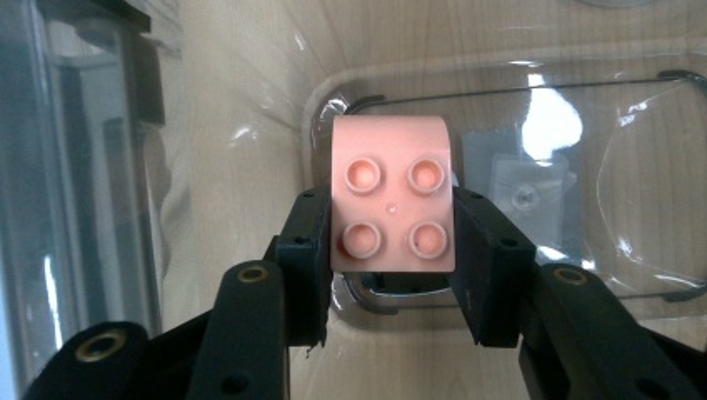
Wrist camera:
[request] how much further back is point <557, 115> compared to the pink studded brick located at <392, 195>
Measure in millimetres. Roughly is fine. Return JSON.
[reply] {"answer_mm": 59}
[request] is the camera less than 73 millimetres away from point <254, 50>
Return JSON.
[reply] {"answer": false}
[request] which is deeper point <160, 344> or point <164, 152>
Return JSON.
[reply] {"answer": "point <164, 152>"}
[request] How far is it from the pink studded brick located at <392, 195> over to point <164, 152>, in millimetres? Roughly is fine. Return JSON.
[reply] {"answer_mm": 131}
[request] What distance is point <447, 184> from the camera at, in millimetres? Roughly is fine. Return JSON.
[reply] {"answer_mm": 106}
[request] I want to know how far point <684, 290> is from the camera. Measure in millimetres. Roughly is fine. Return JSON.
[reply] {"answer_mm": 167}
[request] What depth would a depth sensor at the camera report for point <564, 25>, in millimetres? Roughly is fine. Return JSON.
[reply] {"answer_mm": 163}
